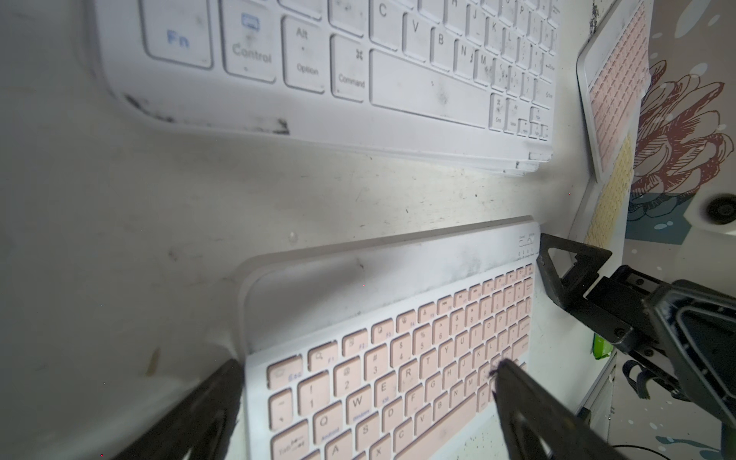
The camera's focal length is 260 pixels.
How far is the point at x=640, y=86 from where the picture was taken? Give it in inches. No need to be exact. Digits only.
15
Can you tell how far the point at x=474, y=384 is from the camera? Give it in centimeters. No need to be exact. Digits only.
19
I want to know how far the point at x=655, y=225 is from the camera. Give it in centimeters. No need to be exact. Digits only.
49
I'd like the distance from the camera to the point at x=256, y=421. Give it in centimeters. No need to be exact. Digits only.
10
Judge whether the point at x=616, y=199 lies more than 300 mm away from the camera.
Yes.
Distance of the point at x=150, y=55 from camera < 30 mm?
No.
